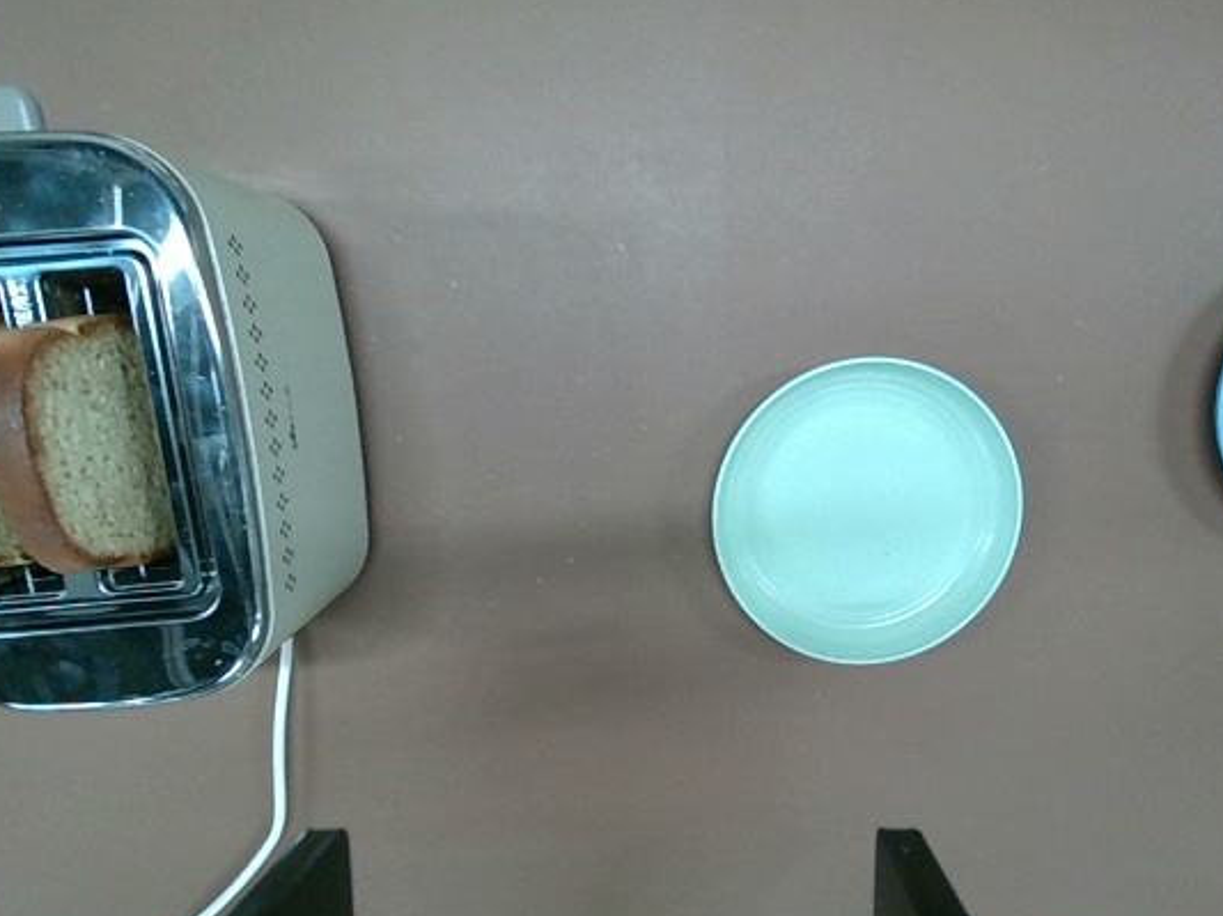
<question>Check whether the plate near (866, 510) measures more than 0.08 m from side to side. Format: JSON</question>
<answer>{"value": true}</answer>
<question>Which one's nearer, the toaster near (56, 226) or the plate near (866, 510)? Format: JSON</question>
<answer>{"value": "toaster"}</answer>
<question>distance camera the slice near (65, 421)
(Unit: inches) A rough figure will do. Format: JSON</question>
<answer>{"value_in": 14}</answer>
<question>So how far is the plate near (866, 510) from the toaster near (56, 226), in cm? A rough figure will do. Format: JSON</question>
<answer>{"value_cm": 45}</answer>
